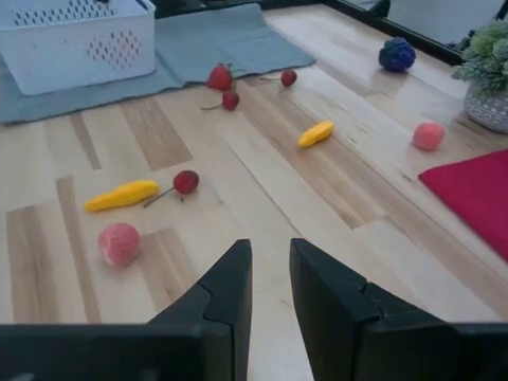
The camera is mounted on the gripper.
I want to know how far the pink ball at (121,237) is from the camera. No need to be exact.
0.25 metres
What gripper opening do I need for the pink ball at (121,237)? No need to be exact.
0.03 metres
